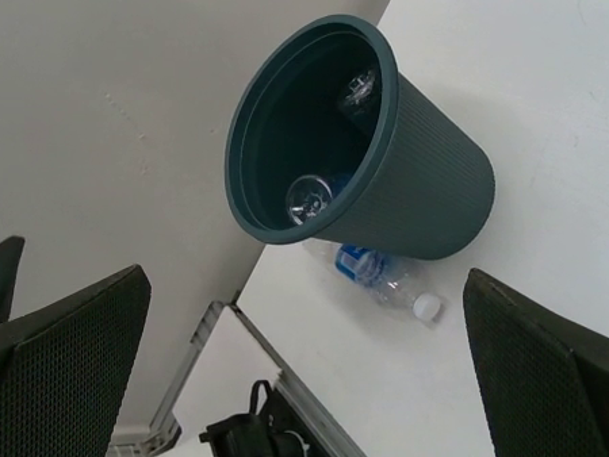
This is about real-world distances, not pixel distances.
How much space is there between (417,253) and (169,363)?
56.1cm

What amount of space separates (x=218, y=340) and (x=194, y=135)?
355 mm

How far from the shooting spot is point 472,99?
66.6cm

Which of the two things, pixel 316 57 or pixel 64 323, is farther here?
pixel 316 57

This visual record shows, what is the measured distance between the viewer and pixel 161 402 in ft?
3.301

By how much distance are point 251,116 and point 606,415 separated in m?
0.558

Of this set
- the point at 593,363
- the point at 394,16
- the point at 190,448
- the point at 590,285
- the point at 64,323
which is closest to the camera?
the point at 593,363

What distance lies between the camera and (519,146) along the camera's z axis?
1.975 feet

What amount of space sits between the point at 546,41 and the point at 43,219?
680 millimetres

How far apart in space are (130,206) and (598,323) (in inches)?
24.52

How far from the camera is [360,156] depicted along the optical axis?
0.665 meters

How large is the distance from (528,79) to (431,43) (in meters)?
0.175

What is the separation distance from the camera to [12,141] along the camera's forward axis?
65.8 centimetres

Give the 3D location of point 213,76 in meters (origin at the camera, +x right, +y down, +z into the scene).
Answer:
(-0.131, -0.220, 0.766)

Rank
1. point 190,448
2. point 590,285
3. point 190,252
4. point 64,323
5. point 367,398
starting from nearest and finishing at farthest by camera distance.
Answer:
point 64,323, point 590,285, point 190,448, point 367,398, point 190,252

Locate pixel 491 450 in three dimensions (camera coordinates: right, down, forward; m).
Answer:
(0.194, 0.230, 0.542)

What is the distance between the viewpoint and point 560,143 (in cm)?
56.6

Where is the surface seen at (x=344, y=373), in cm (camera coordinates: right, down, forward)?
(5.4, 19.4, 71.1)

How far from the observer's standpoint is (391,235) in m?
0.539

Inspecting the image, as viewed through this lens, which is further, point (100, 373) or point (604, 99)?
point (604, 99)

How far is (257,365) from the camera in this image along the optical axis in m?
0.834

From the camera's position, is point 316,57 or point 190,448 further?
point 190,448

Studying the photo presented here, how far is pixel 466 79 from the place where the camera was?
681 mm
